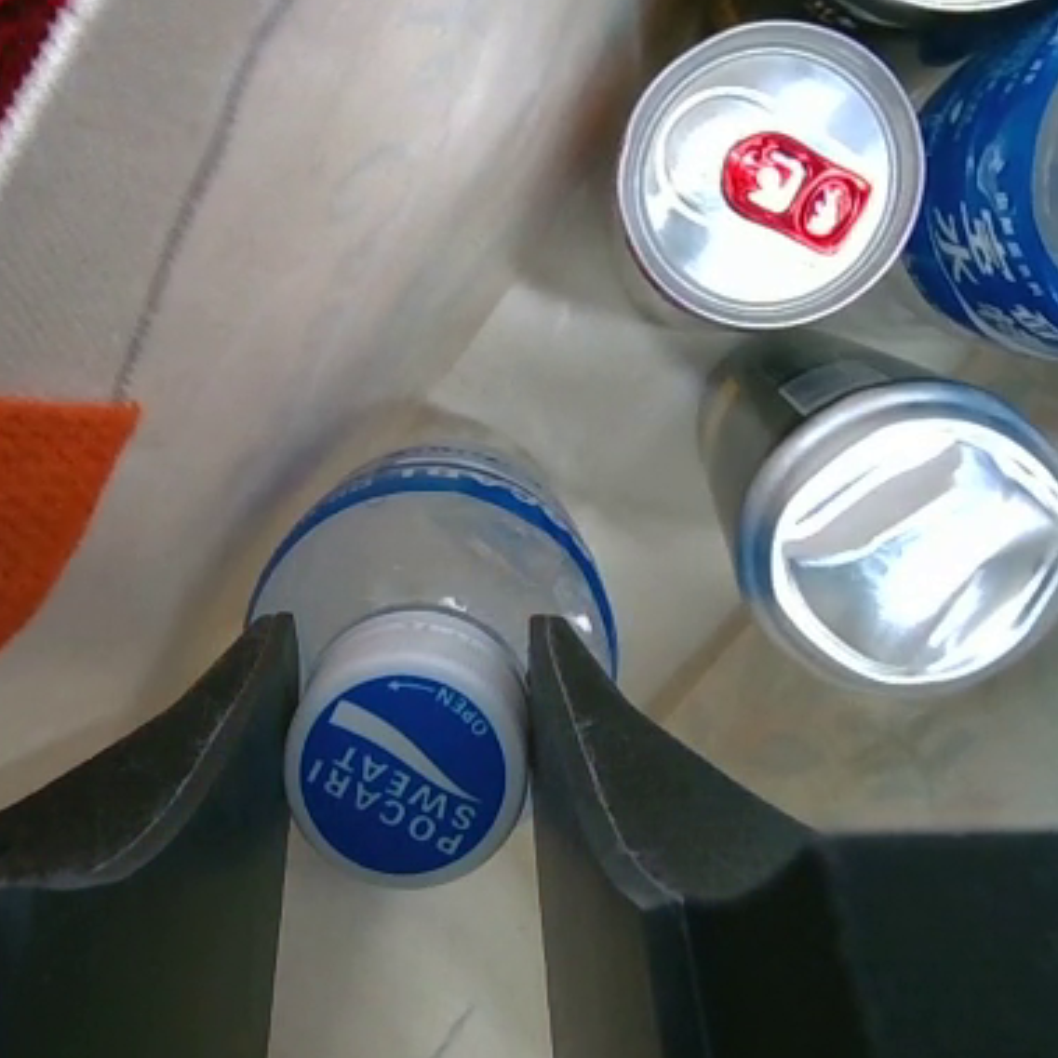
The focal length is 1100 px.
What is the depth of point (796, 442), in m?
0.189
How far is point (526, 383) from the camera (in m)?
0.329
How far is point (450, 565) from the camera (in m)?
0.168
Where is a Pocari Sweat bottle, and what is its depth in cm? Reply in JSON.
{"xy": [414, 576], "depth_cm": 16.6}
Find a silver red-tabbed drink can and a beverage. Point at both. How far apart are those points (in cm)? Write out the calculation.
Silver red-tabbed drink can: at (769, 171), depth ≈ 19.0 cm
Beverage: at (905, 531), depth ≈ 18.2 cm
Offset across the image ≈ 6.6 cm
Depth offset = 19.0 − 18.2 = 0.8 cm
Total distance = √(offset across the image² + depth offset²) = √(6.6² + 0.8²) = 6.6 cm
